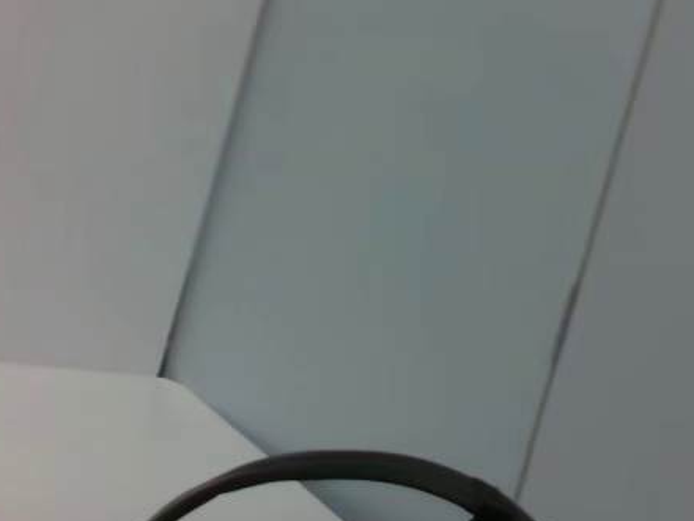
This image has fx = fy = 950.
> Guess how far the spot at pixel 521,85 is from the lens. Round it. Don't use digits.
fifty-nine centimetres
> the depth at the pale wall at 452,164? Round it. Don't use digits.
sixty-three centimetres
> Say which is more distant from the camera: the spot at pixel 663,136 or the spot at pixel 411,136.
the spot at pixel 411,136
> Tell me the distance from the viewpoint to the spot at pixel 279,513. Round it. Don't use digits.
sixty-three centimetres
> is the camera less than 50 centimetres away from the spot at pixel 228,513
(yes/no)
no
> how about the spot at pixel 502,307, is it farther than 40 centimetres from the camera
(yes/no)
yes
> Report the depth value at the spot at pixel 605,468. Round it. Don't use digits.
fifty-one centimetres
